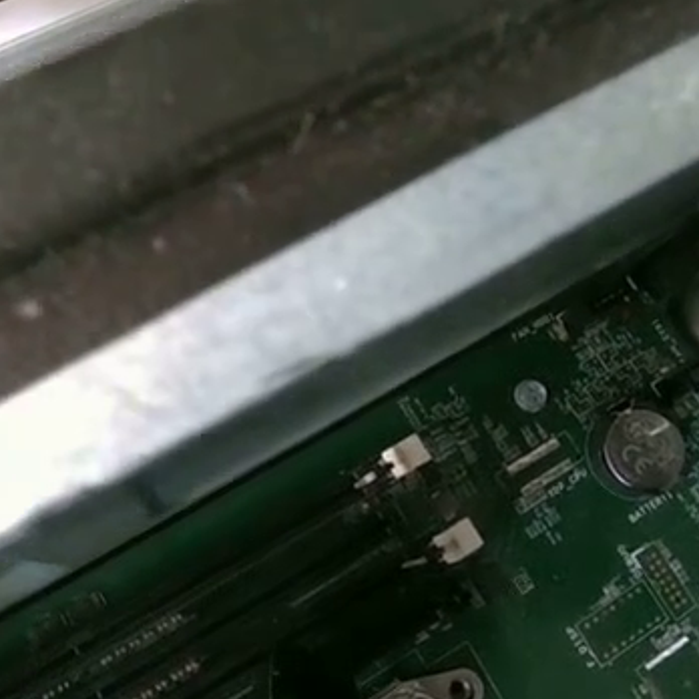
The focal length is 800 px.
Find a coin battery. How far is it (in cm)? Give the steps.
Location: (641, 450)
Edges: (643, 408), (643, 493)
Apparent size = 493 − 408 = 85 px
True size ≈ 2.0 cm
Distance from the camera = focal length × true size / apparent size = 800 × 2.0 / 85 = 18.8 cm
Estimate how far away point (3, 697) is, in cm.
16.5
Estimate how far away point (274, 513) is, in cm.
18.0
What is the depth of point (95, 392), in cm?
3.4
